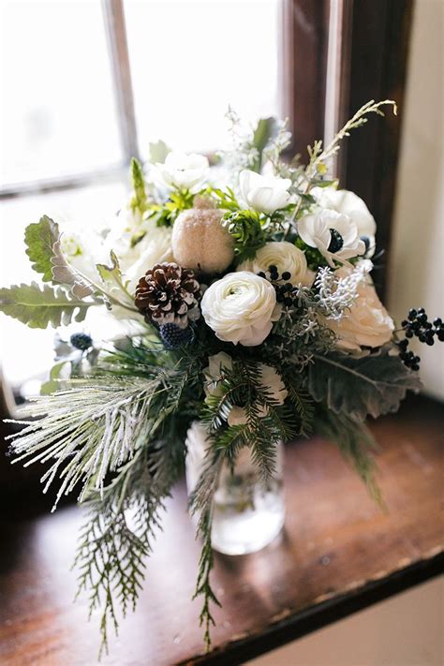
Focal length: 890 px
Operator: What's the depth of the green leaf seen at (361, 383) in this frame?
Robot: about 69.8 centimeters
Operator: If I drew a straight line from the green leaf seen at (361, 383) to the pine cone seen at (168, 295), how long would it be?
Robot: about 17.6 centimeters
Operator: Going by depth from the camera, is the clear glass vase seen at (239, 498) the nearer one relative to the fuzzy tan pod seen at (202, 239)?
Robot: no
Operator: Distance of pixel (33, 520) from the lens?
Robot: about 86.3 centimeters
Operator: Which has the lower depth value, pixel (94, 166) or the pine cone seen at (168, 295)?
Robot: the pine cone seen at (168, 295)
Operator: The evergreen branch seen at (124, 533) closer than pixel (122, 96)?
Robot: yes
